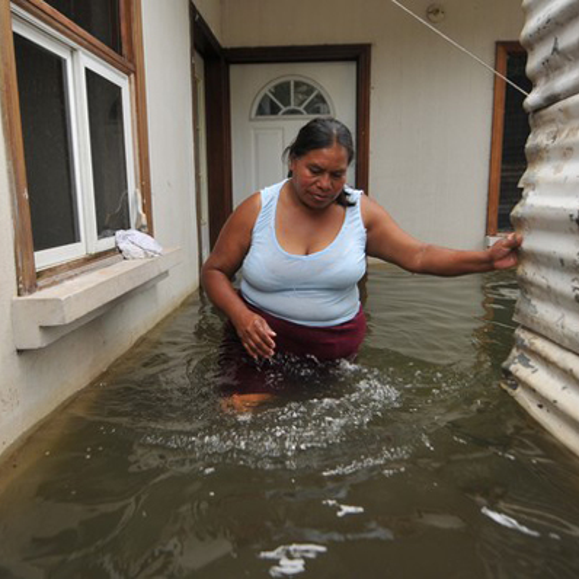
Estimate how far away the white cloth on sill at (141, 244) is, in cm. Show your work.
Opposite edges: (116, 247), (158, 243)
True span ≈ 24.7 cm
Apparent span = √((158 - 116)² + (247 - 243)²) = 42 px
Focal length ≈ 570 px
Distance from the camera = focal length × true span / apparent span = 570 × 24.7 / 42 = 335.2 cm
